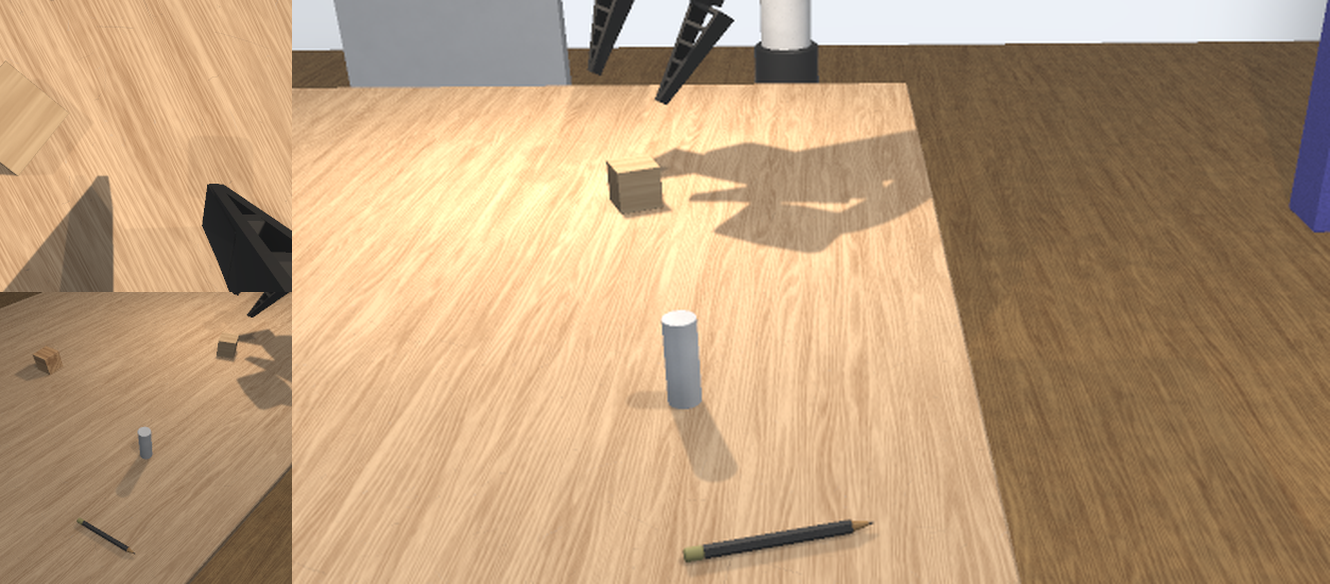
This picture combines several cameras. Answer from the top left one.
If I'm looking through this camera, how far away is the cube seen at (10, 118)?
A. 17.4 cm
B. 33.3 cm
A
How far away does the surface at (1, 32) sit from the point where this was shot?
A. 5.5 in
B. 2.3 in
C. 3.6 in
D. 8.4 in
D
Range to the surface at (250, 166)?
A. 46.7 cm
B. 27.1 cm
B
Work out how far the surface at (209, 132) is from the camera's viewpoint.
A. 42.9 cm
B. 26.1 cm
B
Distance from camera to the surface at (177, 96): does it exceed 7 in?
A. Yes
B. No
A
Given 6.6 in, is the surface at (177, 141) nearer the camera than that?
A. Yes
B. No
B
